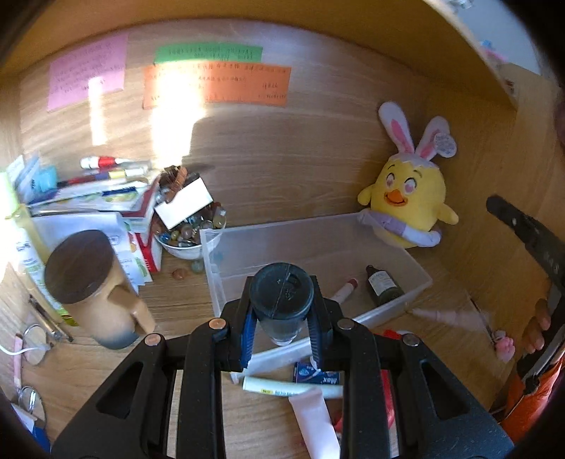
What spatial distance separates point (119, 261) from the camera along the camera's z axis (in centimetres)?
17.0

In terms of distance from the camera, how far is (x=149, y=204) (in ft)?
0.74

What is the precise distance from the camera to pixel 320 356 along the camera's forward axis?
6.4 centimetres

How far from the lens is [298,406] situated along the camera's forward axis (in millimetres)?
154

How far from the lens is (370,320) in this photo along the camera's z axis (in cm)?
19.6

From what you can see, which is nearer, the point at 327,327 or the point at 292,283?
the point at 327,327

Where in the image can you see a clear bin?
(318, 240)

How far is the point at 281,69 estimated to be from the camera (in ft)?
0.82

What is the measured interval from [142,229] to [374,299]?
32.2cm

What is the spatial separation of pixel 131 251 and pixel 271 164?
24.8cm

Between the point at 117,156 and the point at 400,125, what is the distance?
18.95 inches

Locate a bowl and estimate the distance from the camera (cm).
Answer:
(184, 251), 25.9 cm

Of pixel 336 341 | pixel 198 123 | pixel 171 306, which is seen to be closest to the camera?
pixel 336 341

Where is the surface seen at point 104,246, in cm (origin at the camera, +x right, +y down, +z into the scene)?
(-16.5, 1.7, 15.1)

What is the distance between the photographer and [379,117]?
0.34 m

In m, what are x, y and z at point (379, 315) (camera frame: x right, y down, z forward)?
(0.100, 0.089, 0.197)

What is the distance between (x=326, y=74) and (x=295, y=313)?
340 millimetres

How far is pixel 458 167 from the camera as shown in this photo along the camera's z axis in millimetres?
309

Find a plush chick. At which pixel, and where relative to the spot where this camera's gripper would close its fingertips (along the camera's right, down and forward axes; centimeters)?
[406,198], offset (21.2, -8.7, 19.5)
